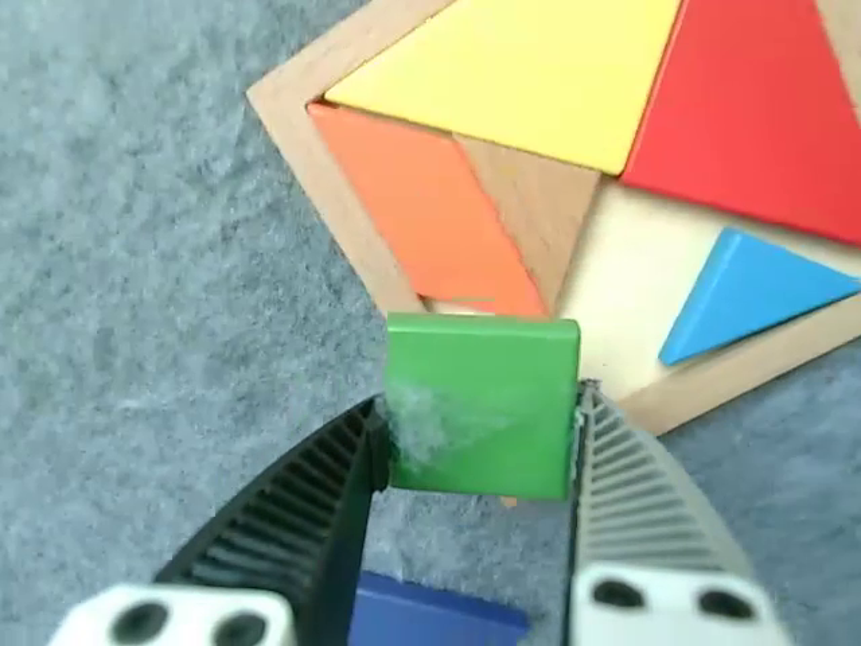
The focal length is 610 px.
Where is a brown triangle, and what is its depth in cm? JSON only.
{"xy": [540, 194], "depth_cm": 14.0}
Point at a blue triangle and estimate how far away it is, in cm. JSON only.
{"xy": [755, 283], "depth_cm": 14.1}
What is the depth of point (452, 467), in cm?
12.1
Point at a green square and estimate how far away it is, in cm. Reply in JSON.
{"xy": [479, 386], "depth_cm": 11.8}
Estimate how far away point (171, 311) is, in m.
0.162
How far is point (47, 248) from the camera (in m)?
0.160
